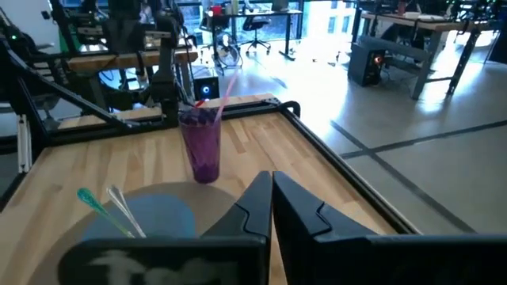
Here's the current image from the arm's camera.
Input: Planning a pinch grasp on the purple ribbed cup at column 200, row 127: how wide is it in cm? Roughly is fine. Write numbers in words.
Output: seven centimetres
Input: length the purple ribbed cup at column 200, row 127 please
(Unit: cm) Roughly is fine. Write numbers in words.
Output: seventeen centimetres
